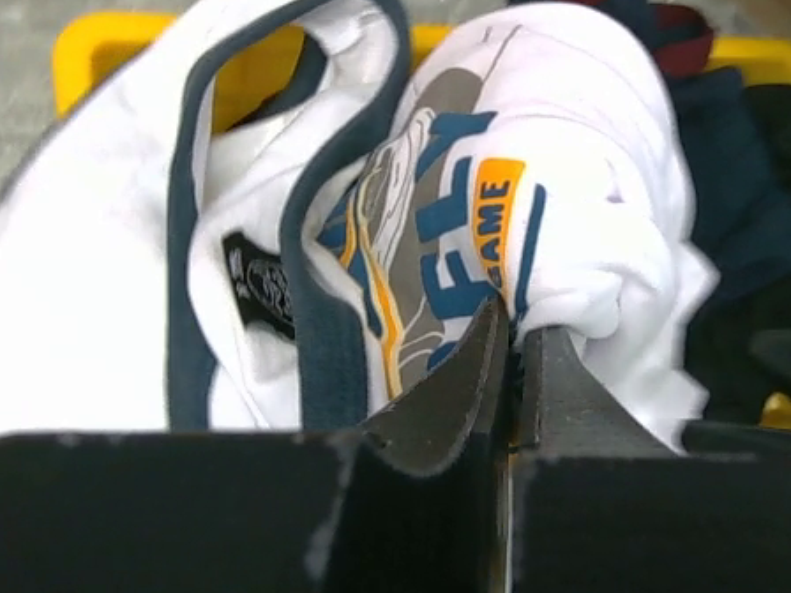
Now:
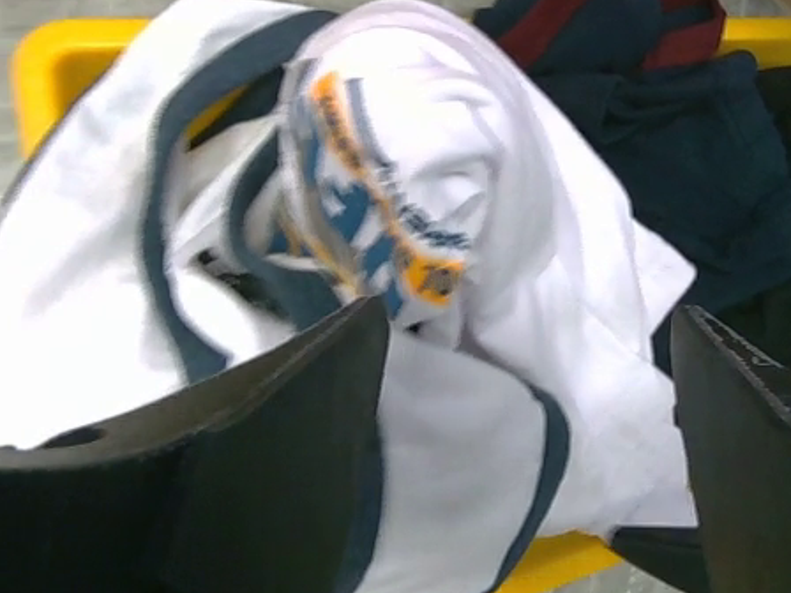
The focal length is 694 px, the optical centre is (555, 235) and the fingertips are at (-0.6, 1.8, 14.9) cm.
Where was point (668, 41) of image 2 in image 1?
[660, 56]
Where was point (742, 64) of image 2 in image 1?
[729, 80]
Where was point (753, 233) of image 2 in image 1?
[742, 235]
